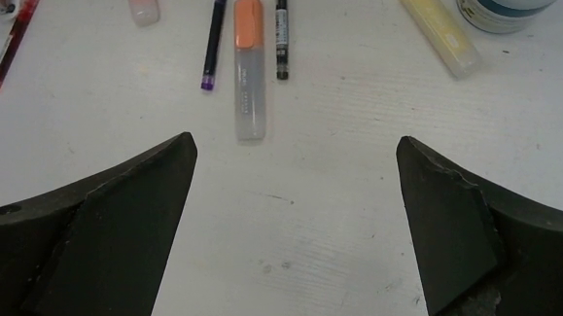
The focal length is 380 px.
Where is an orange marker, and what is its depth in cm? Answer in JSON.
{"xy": [250, 68], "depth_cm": 31.1}
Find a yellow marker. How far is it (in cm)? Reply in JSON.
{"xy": [438, 24], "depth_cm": 28.8}
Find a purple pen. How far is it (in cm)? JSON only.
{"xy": [215, 24], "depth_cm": 32.6}
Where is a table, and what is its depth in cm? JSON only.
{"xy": [321, 244], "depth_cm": 29.3}
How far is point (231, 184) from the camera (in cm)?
31.2
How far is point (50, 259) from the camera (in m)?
0.07
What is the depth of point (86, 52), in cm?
35.4
